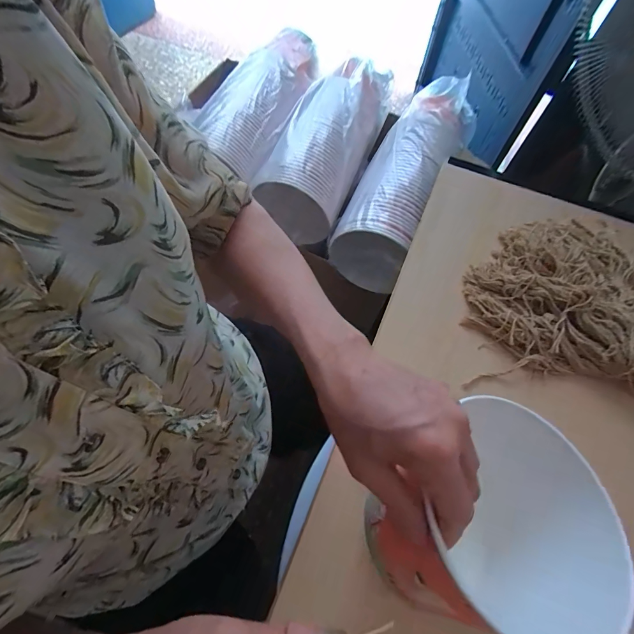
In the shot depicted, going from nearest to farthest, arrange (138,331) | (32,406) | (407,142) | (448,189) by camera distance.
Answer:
(32,406) < (138,331) < (448,189) < (407,142)

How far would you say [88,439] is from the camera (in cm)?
19.6

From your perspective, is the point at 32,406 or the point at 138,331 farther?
the point at 138,331

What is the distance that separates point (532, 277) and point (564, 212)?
0.618ft

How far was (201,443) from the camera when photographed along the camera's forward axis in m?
0.317

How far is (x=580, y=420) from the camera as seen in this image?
44.5 cm

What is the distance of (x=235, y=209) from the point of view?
0.310 metres

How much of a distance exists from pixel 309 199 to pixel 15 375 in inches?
20.85

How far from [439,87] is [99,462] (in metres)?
0.918

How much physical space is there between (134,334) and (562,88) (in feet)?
4.347

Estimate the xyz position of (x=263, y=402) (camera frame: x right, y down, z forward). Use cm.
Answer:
(-7.3, 11.7, 48.9)

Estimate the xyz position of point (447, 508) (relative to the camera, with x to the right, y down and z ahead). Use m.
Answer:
(0.075, 0.110, 0.204)

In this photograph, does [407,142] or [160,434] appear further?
[407,142]

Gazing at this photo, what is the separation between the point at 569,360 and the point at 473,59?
1476 millimetres

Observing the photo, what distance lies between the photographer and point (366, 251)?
0.635 m

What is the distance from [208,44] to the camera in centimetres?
184.2

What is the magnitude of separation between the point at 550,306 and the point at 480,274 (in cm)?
9.3

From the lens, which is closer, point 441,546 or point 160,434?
point 441,546

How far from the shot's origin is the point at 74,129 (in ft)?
0.533

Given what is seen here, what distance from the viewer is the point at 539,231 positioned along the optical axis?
1.727ft

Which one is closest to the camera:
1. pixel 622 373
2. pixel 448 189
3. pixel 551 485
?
pixel 551 485

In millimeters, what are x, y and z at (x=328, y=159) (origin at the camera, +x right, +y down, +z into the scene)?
(22, -295, 666)

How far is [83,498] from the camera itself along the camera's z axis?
7.94 inches
